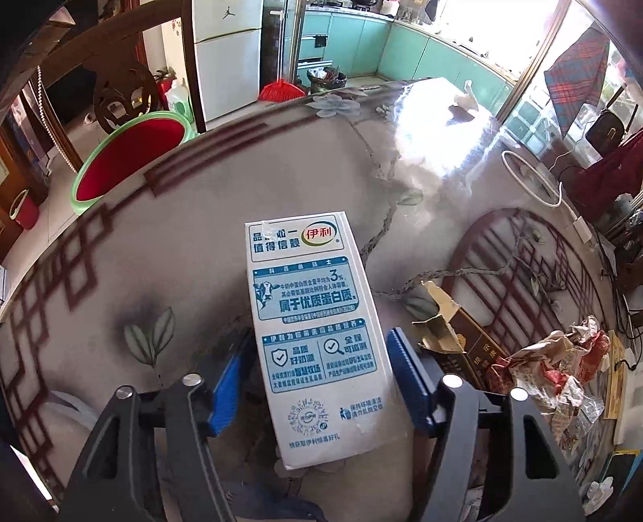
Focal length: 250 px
What's the straight distance from the spot at 433,142 over to the spot at 417,231, in millimetres? Return JSON. Answer: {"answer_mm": 148}
Which sits in front relative to the camera, the spot at 395,340 or the spot at 417,231? Return JSON. Answer: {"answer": "spot at 395,340"}
Relative to the camera, is the spot at 401,384 nearer than the spot at 407,267? Return JSON. Answer: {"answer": true}
In this picture, how far from the camera is the spot at 174,159, in millimetres? Return JSON. Answer: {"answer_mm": 173}
Work out how far the spot at 474,135 is from the camera's viewpoint. Use millimetres. Return JSON. Answer: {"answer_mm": 279}
